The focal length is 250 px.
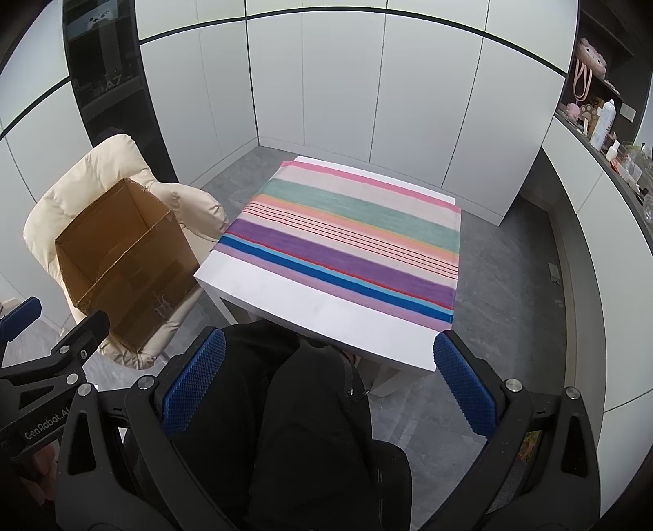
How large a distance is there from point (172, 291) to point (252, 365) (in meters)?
0.267

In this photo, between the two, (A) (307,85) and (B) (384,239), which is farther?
(A) (307,85)

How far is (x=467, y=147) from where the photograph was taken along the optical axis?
1096mm

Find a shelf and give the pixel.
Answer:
[601,158]

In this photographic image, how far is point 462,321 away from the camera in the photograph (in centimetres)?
95.7

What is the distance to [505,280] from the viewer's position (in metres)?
1.078

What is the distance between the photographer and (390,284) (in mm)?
524

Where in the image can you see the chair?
(82,175)

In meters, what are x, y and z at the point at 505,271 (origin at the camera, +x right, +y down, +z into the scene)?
(0.958, 0.073, 1.115)

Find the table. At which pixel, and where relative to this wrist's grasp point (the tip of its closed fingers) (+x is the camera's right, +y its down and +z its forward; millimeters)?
[326, 310], offset (-3, 65, 356)

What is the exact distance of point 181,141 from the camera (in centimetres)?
115.3

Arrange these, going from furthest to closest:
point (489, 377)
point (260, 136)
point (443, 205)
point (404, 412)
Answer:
1. point (260, 136)
2. point (404, 412)
3. point (443, 205)
4. point (489, 377)

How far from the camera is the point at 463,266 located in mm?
1136

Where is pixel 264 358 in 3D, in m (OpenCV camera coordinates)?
(-0.114, 0.180, 0.417)

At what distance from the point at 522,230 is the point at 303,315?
1.613 meters

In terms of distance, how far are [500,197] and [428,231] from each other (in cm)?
96.1

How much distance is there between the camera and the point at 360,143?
1416 mm

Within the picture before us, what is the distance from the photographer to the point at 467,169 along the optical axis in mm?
1185

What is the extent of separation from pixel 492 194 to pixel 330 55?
1.204 m

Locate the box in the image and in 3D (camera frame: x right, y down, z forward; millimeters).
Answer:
(135, 278), at (-367, 39, 377)

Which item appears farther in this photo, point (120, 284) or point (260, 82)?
point (260, 82)
